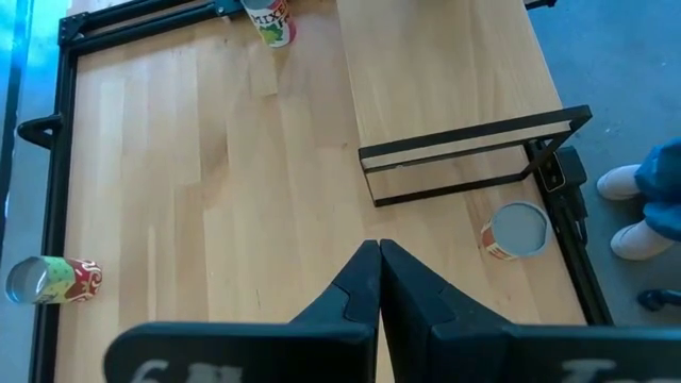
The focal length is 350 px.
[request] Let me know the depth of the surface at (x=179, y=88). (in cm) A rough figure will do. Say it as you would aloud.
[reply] sixty centimetres
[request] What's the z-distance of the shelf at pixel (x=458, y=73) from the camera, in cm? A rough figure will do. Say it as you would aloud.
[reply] thirty-six centimetres
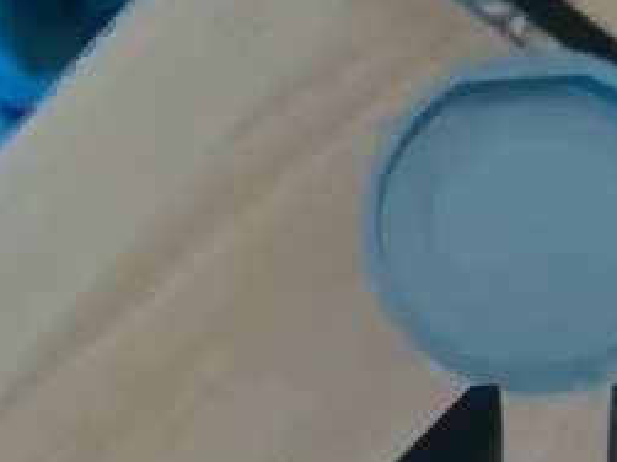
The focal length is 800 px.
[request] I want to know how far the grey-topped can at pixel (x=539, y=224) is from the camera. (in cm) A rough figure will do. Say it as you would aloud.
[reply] fourteen centimetres
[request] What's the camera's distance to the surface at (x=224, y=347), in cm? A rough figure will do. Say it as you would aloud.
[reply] twenty-three centimetres
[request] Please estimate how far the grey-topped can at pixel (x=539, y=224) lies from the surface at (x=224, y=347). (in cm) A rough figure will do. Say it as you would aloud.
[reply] eleven centimetres
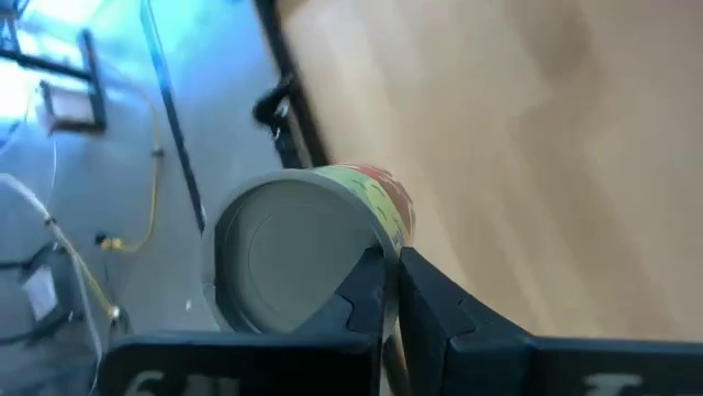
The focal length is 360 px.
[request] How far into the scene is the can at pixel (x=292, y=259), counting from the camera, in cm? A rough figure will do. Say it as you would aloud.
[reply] twelve centimetres
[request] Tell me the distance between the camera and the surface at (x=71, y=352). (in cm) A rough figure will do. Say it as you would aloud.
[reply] two hundred thirty-two centimetres
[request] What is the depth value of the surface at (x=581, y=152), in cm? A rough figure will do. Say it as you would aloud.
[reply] thirty-one centimetres
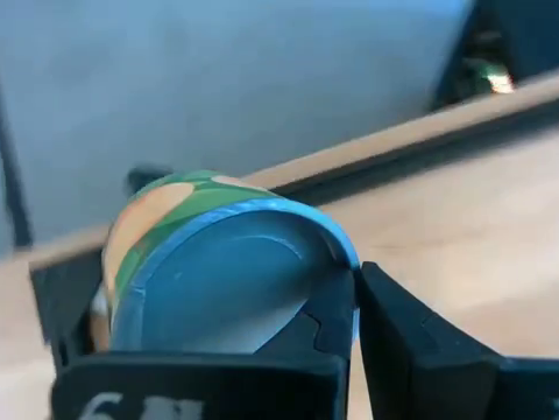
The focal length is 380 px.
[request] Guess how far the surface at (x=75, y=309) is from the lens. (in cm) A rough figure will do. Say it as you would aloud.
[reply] twenty-nine centimetres
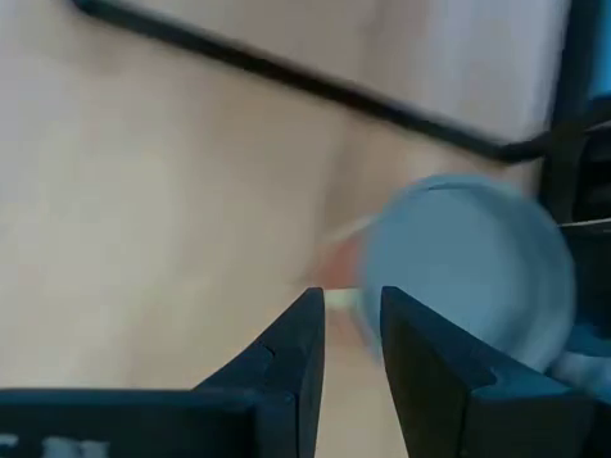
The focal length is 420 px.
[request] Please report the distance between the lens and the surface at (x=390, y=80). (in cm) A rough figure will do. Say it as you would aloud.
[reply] nineteen centimetres
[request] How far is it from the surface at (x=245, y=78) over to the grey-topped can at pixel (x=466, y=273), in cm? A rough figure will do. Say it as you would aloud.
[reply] twelve centimetres
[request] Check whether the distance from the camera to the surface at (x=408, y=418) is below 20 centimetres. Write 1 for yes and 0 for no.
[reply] 1
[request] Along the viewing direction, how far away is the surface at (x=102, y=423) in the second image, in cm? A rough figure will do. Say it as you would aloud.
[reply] twenty-three centimetres
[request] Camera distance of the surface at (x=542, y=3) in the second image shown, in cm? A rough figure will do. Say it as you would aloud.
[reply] twenty centimetres
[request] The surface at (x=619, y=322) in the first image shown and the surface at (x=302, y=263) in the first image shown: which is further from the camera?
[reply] the surface at (x=619, y=322) in the first image shown
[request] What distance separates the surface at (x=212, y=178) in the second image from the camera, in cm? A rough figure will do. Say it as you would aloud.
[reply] twenty-four centimetres
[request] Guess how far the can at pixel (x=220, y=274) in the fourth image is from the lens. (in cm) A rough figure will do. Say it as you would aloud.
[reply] eleven centimetres
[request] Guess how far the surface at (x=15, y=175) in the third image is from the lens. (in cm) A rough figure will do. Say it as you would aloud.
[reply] two hundred ninety-four centimetres
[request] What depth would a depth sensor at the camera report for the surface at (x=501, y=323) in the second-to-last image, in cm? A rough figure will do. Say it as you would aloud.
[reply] twenty-three centimetres
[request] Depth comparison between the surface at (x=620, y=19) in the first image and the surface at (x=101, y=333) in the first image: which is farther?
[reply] the surface at (x=620, y=19) in the first image
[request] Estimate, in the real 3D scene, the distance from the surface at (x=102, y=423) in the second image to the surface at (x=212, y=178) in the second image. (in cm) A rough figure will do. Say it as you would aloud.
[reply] seven centimetres
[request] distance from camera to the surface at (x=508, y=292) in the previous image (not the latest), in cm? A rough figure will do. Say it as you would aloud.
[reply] twenty-three centimetres
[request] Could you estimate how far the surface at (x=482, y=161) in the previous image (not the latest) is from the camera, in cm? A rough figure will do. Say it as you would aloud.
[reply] twenty-four centimetres
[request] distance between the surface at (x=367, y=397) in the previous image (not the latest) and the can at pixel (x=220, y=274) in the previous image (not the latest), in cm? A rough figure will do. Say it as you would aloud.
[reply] twenty centimetres
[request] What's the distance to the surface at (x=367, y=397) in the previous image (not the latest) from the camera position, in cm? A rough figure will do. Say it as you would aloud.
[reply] twenty-six centimetres
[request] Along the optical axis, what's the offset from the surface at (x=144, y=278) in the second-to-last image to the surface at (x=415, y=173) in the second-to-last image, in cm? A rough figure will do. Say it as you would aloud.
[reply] sixteen centimetres
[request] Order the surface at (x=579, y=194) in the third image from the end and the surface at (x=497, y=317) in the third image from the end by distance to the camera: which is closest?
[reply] the surface at (x=497, y=317) in the third image from the end
